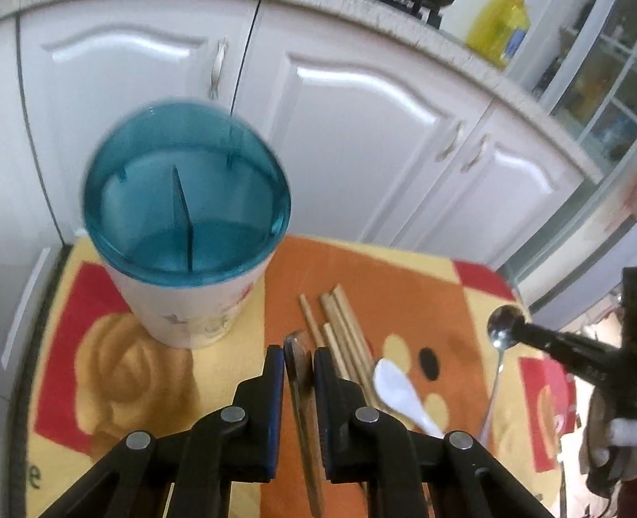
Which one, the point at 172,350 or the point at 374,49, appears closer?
the point at 172,350

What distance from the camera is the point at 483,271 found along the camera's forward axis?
0.432 meters

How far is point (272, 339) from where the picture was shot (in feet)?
0.823

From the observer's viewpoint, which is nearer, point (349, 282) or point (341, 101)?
point (349, 282)

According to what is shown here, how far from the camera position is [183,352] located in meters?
0.216

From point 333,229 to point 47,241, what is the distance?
2.470 ft

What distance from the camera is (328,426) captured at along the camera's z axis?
0.074 m

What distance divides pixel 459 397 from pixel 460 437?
25.9 centimetres

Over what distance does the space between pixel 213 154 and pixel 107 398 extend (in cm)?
19.4

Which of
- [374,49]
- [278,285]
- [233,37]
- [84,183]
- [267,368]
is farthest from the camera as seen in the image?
[374,49]

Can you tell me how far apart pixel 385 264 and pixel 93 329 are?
1.019 feet

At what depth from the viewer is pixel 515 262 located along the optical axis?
0.901 metres

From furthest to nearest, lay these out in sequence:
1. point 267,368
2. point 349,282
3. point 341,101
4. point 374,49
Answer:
1. point 341,101
2. point 374,49
3. point 349,282
4. point 267,368

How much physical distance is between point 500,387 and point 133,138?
43.6 cm

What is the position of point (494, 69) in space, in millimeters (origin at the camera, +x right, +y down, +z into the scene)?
(314, -339, 398)

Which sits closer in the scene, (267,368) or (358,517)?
(267,368)

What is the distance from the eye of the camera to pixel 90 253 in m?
0.233

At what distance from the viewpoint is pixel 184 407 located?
19.0cm

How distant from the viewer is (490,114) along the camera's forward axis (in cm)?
49.4

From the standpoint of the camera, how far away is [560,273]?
2.773 feet

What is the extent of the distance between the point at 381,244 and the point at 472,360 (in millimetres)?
502

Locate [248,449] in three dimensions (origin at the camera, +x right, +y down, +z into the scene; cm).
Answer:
(-1.7, 4.8, 6.6)

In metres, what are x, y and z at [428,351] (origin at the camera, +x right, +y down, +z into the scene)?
(0.117, 0.095, 0.300)
